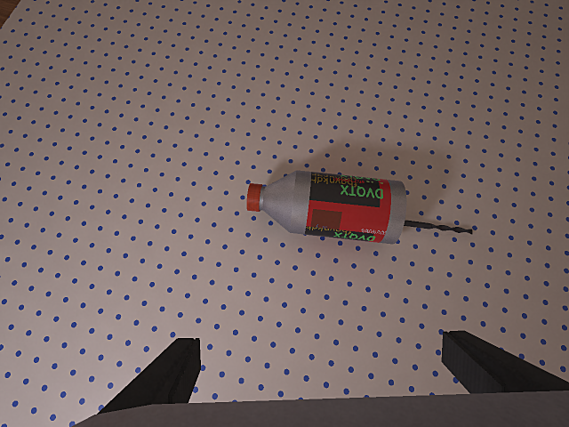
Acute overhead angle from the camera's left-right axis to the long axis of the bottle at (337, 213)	6°
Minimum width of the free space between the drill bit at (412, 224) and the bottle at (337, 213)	12 millimeters
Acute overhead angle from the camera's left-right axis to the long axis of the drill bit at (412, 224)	8°
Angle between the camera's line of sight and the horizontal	73°
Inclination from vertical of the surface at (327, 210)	62°
